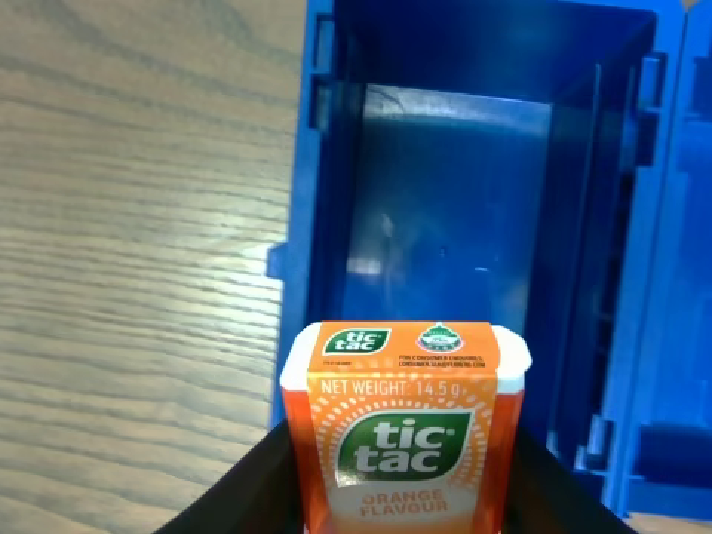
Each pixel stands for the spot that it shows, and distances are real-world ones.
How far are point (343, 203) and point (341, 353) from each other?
0.109m

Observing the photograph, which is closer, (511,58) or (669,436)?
(511,58)

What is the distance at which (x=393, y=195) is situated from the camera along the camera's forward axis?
0.692ft

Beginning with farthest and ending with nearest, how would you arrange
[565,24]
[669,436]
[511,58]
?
1. [669,436]
2. [511,58]
3. [565,24]

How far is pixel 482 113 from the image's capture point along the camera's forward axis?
8.10 inches

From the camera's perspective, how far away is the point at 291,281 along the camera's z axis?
0.130 m

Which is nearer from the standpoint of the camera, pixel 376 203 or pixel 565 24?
pixel 565 24

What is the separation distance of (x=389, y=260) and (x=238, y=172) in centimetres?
7.7

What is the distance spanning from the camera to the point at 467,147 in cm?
20.7

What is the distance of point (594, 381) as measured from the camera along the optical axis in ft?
0.441

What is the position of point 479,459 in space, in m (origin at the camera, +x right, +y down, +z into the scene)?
(0.020, 0.031, 0.077)

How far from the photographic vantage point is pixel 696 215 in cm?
20.1

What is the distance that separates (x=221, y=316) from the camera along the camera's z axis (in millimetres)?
222

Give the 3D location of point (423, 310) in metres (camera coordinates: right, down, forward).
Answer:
(0.030, 0.019, 0.213)

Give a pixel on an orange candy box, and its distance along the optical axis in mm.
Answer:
(407, 423), 75 mm

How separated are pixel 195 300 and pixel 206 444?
6.7 cm

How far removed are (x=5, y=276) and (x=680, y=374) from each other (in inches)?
12.15

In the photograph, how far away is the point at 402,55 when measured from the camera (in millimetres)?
174
